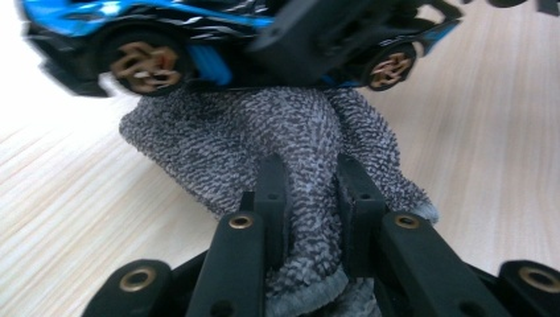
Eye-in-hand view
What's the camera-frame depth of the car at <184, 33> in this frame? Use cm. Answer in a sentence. From where the picture was taken, the car at <184, 33> is about 7.8cm away.
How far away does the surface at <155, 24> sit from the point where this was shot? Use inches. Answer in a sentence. Along the camera's viewing axis, the surface at <155, 24> is 2.9in out.
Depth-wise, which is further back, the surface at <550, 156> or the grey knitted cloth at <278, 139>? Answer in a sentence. Between the grey knitted cloth at <278, 139> and the surface at <550, 156>, the one that lies farther from the camera is the surface at <550, 156>.
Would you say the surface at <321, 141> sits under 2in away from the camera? no
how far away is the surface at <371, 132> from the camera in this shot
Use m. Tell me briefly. The depth of the surface at <371, 132> is 0.098m.
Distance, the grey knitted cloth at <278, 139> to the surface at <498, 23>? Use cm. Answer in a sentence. Measured point to point, the grey knitted cloth at <278, 139> and the surface at <498, 23> are 31.3cm apart.
